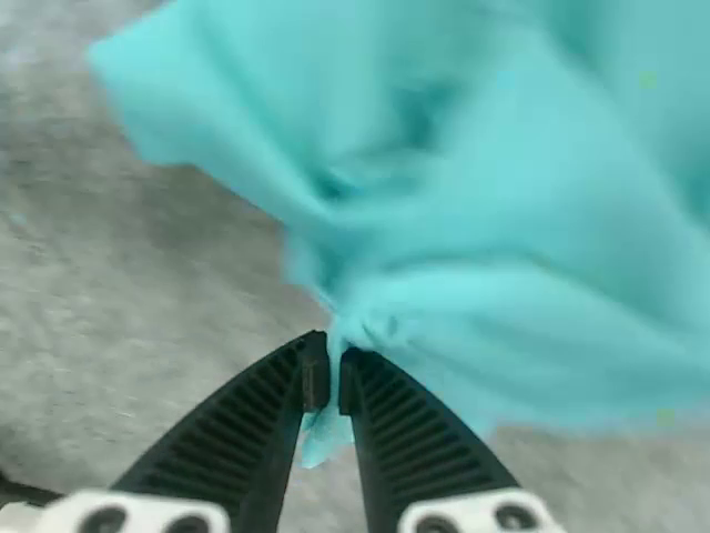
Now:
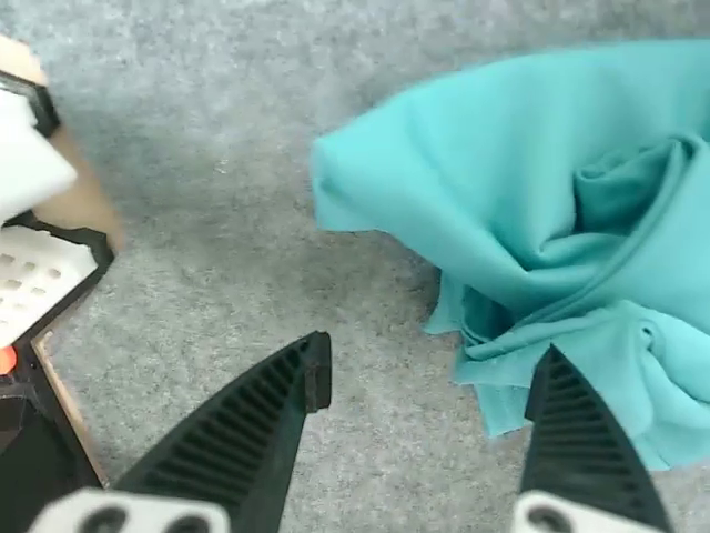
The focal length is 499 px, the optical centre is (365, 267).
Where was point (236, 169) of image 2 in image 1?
[39, 94]
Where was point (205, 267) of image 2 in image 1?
[33, 215]
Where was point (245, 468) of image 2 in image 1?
on the gripper
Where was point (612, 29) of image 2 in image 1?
out of view
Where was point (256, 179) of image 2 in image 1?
[63, 105]
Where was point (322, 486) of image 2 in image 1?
hidden
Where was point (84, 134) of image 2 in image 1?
out of view
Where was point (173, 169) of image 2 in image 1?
out of view
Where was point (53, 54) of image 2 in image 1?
out of view
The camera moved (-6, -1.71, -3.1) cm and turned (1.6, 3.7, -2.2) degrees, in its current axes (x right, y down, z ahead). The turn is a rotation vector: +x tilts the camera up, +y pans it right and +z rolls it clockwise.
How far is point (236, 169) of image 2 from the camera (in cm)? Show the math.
Same point in image 1: (39, 94)
Lens distortion: small
Without the rotation = (39, 94) rotated by (-1.6, -3.7, 2.2) degrees = (2, 89)
Parallax in x = 2 - 236 = -234 px
Pixels from centre = 2 - 365 = -363 px
Depth = (focal length · move right - pixels from centre · move ahead) / parallax = (499 · (-6) - (-363) · (-3.1)) / (-234) = (-2994 - 1125.3) / (-234) = -4119.3 / (-234) = 17.6 cm
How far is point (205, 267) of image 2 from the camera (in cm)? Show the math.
Same point in image 1: (33, 215)
Lens distortion: small
Without the rotation = (33, 215) rotated by (-1.6, -3.7, 2.2) degrees = (-12, 213)
Parallax in x = -12 - 205 = -217 px
Pixels from centre = -12 - 365 = -377 px
Depth = (focal length · move right - pixels from centre · move ahead) / parallax = (499 · (-6) - (-377) · (-3.1)) / (-217) = (-2994 - 1168.7) / (-217) = -4162.7 / (-217) = 19.2 cm
